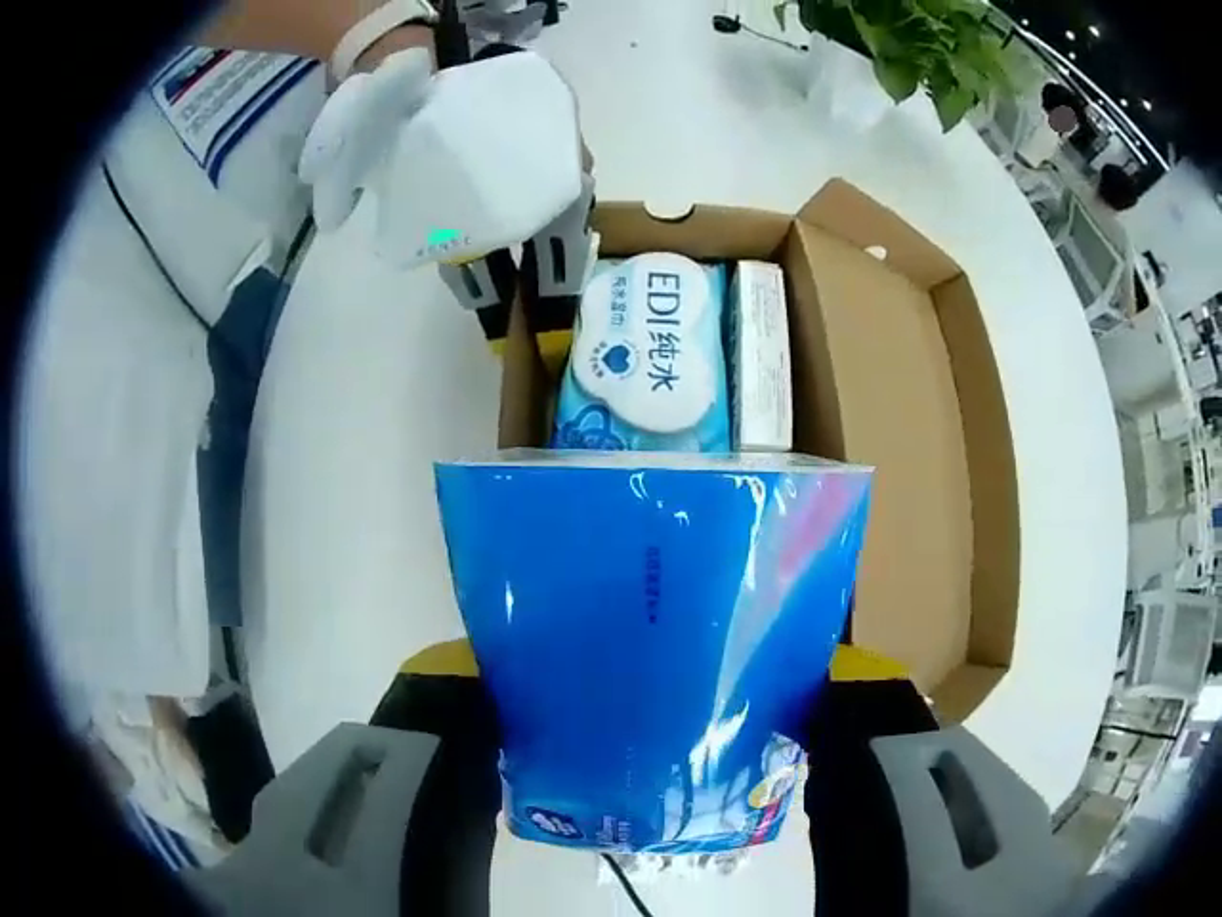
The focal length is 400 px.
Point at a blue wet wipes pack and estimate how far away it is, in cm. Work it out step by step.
Pixel: (642, 354)
Endpoints: (572, 348), (724, 353)
Size in pixels = √((724 - 572)² + (353 - 348)²) = 152 px
Physical size ≈ 8.2 cm
Distance from the camera = focal length × physical size / size in pixels = 400 × 8.2 / 152 = 21.6 cm
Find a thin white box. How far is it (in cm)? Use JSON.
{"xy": [762, 354], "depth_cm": 20.2}
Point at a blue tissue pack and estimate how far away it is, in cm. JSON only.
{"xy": [652, 650], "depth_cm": 7.3}
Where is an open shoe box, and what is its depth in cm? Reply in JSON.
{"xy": [896, 442], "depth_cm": 18.3}
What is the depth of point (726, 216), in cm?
19.6
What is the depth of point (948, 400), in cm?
21.4
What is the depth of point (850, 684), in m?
0.073
